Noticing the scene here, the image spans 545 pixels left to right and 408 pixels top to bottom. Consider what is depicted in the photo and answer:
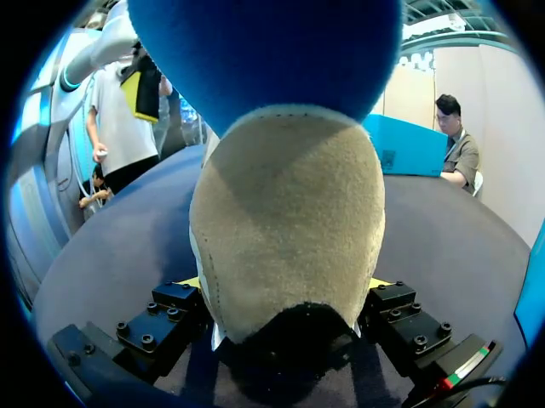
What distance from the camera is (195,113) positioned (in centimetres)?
172.3

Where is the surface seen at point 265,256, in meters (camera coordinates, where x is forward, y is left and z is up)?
(0.052, 0.006, -0.014)

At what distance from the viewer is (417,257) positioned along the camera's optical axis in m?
0.147

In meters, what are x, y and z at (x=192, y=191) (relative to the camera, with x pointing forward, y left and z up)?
(0.297, 0.169, 0.032)

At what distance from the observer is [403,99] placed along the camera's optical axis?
5.787ft

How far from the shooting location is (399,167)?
0.376 meters

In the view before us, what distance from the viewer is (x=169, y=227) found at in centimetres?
19.9

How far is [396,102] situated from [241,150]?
2810mm

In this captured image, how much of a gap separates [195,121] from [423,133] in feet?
7.195

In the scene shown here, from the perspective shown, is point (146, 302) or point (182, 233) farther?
point (182, 233)

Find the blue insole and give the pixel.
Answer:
[264, 60]

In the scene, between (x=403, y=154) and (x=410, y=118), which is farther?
(x=410, y=118)

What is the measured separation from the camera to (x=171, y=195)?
0.939 feet

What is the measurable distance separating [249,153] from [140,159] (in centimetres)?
100.9

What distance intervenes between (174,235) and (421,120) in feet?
9.781

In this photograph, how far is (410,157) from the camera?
0.365m

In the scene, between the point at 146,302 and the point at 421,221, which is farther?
the point at 421,221

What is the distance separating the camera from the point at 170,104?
159.3 centimetres
